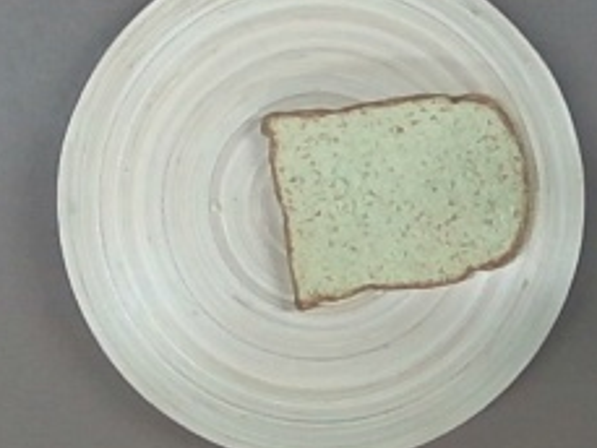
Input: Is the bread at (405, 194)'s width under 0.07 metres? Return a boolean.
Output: False
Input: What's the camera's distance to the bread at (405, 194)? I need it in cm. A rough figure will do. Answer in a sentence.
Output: The estimated depth of the bread at (405, 194) from the camera is 59 centimetres.
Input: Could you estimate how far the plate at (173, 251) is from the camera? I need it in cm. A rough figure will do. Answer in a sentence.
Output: The plate at (173, 251) appears at a camera distance of 61 centimetres.
